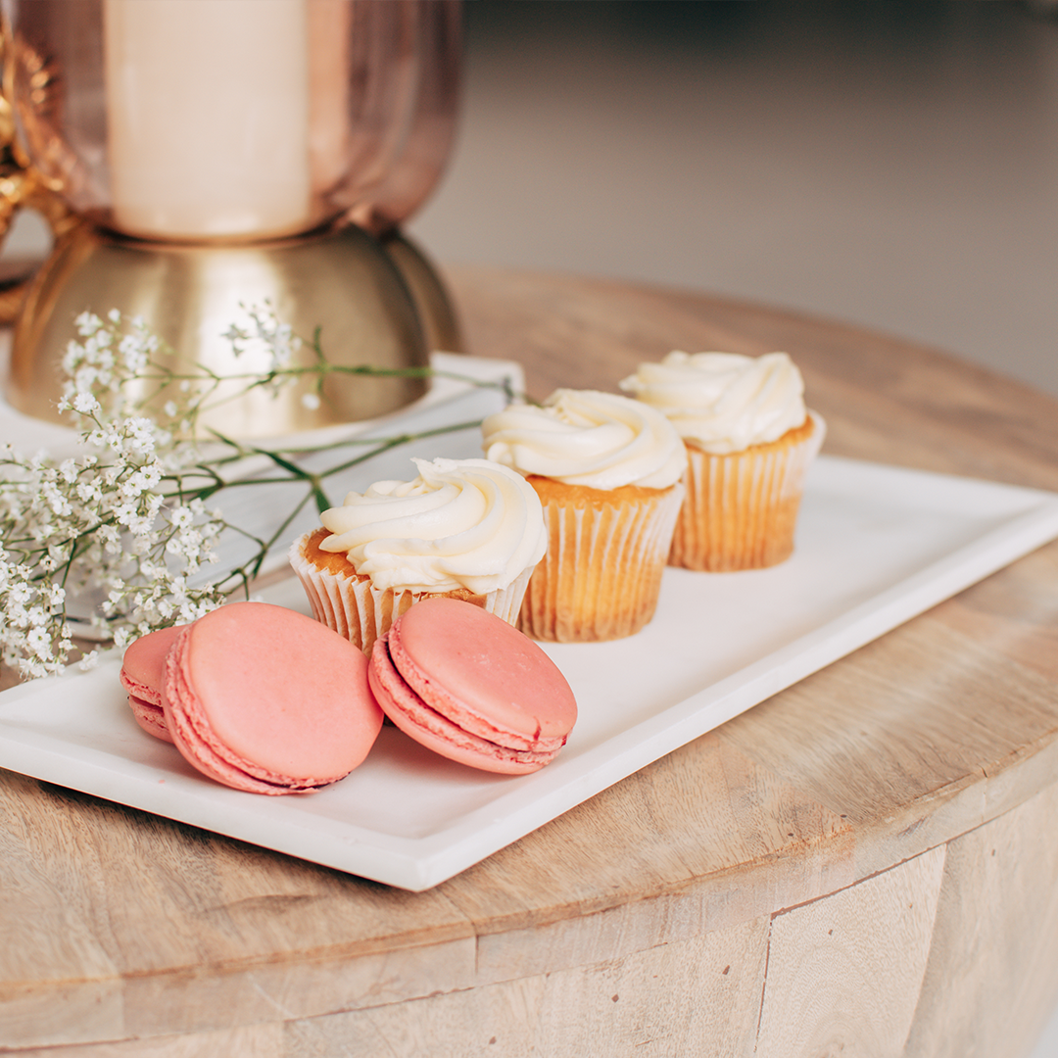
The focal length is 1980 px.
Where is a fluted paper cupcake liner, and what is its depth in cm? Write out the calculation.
Location: (381, 605)
Endpoints: (305, 593), (520, 605)
Apparent size = √((520 - 305)² + (605 - 593)²) = 215 px
Real size ≈ 5.3 cm
Distance from the camera = focal length × real size / apparent size = 1980 × 5.3 / 215 = 48.8 cm
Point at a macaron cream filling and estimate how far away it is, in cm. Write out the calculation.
Location: (448, 724)
Endpoints: (371, 671), (543, 764)
Apparent size = √((543 - 371)² + (764 - 671)²) = 196 px
Real size ≈ 4.3 cm
Distance from the camera = focal length × real size / apparent size = 1980 × 4.3 / 196 = 43.4 cm
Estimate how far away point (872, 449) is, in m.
0.704
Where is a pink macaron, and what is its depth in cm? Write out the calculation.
Location: (267, 699)
Endpoints: (167, 661), (375, 738)
Apparent size = √((375 - 167)² + (738 - 661)²) = 222 px
Real size ≈ 4.8 cm
Distance from the camera = focal length × real size / apparent size = 1980 × 4.8 / 222 = 42.8 cm
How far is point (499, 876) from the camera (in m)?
0.421
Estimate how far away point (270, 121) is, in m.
0.581
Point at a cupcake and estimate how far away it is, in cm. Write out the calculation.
Location: (421, 546)
Endpoints: (303, 582), (540, 512)
Apparent size = √((540 - 303)² + (582 - 512)²) = 247 px
Real size ≈ 5.9 cm
Distance from the camera = focal length × real size / apparent size = 1980 × 5.9 / 247 = 47.3 cm
